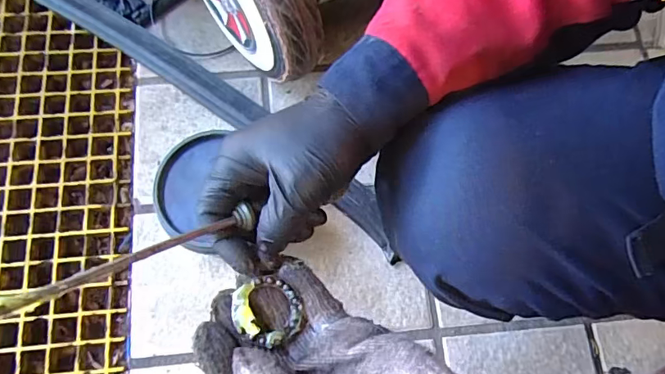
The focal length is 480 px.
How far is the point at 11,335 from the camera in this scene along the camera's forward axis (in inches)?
25.37

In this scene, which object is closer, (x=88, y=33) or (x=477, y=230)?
(x=477, y=230)

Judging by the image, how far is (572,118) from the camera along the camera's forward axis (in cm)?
30.7

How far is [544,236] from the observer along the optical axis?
29.1cm

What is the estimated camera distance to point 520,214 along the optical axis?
28.6cm

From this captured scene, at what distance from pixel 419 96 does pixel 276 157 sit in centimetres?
9.7

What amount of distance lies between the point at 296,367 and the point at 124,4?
742mm

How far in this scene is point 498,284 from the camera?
312 millimetres

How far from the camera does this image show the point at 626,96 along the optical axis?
32.2 centimetres

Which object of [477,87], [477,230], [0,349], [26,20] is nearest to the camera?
[477,230]

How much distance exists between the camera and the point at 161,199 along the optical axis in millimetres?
597

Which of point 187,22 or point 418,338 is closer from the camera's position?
point 418,338

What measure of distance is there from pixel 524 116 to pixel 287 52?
1.241 feet

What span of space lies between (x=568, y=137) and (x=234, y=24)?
1.748 ft

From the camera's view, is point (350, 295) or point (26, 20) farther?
point (26, 20)

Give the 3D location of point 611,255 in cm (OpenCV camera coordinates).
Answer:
(17.2, 4.2, 30.4)

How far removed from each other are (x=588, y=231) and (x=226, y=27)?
595 mm

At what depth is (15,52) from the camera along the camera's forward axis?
0.78 metres

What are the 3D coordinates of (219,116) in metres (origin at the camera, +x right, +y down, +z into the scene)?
(-0.178, -0.110, 0.754)

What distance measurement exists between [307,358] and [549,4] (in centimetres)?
27.3

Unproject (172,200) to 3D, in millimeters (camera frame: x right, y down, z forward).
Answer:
(-200, 17, 597)

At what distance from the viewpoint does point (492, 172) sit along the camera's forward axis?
0.29m

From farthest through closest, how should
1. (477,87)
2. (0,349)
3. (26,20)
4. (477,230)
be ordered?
(26,20)
(0,349)
(477,87)
(477,230)
